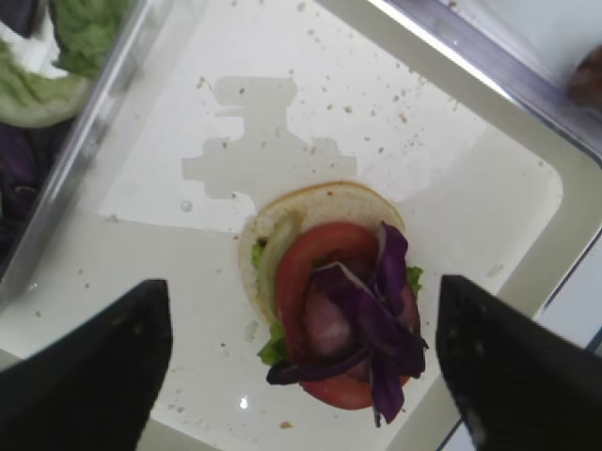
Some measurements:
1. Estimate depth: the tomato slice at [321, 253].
0.217 m.
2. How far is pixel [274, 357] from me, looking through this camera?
0.221 m.
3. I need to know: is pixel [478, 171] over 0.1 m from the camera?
Yes.
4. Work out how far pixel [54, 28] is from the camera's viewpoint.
0.202 m.
